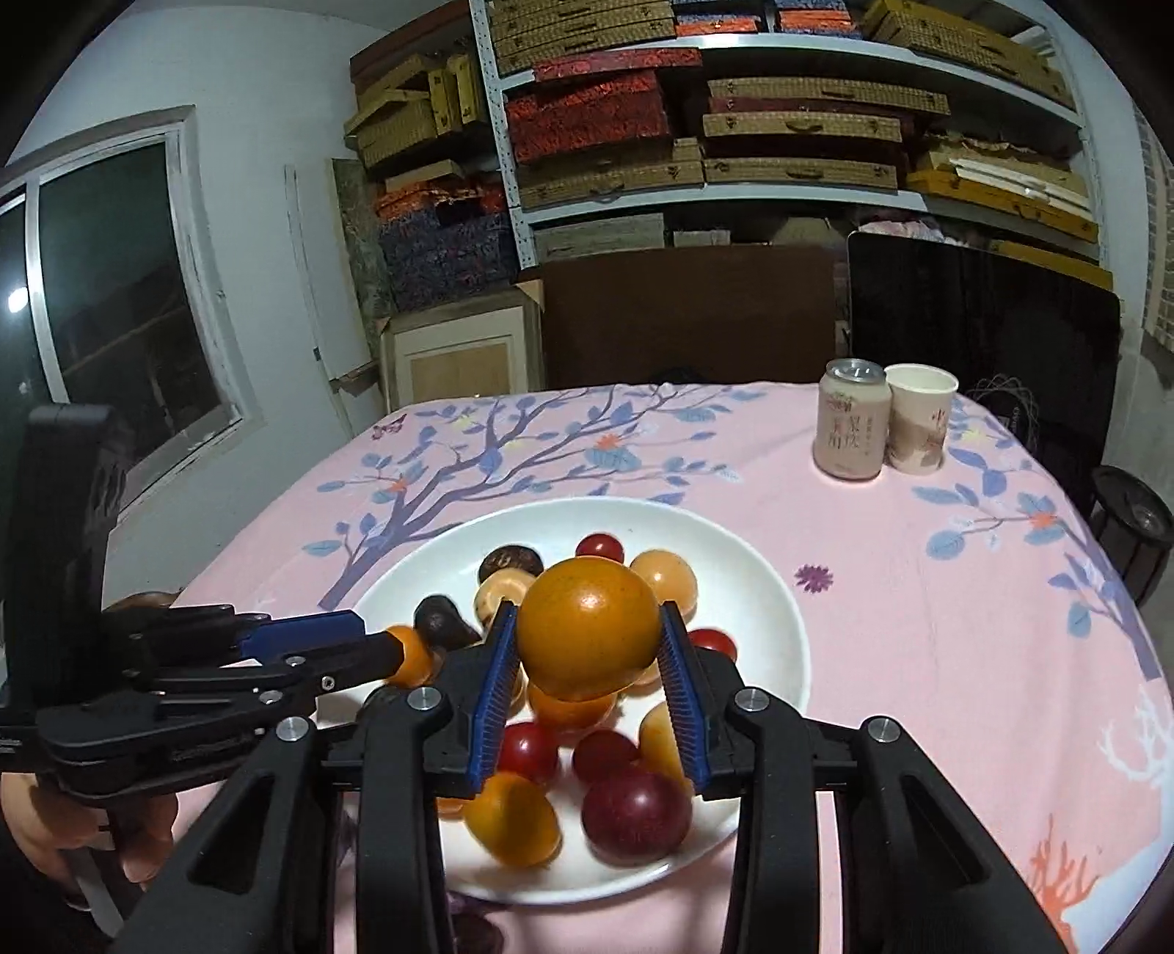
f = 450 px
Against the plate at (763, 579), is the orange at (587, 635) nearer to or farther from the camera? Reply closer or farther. closer
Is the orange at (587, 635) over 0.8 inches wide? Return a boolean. true
